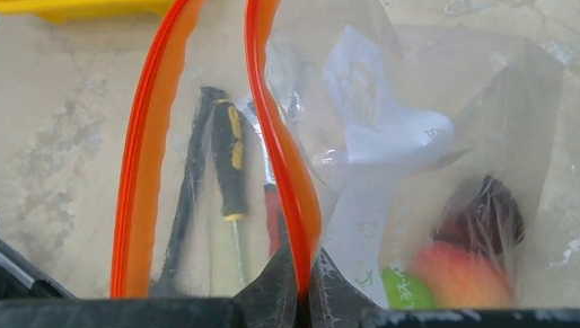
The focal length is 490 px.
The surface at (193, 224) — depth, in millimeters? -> 445 mm
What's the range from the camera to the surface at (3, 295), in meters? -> 0.515 m
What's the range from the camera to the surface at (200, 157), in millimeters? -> 443 mm
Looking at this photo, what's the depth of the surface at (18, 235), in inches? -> 21.5 in
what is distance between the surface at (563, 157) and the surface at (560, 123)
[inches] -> 0.9 in
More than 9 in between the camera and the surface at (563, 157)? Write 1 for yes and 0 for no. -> 1
